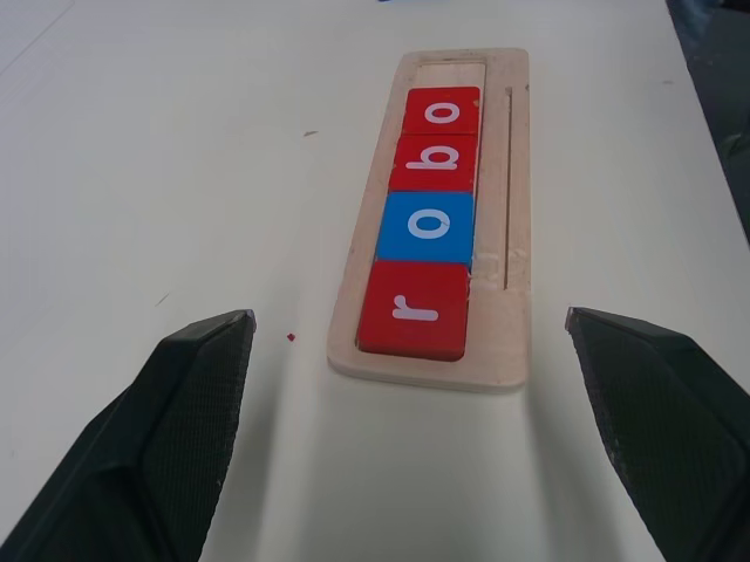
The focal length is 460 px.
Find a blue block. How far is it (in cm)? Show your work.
Pixel: (425, 227)
Endpoints: (382, 222), (472, 230)
Size in the image = sqrt((472 - 382)**2 + (230 - 222)**2) = 90 px
Actual size ~ 2.8 cm
Distance from the camera = focal length * actual size / size in the image = 460 * 2.8 / 90 = 14.3 cm
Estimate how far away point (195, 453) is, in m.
0.071
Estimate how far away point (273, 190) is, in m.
0.180
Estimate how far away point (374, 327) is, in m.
0.128
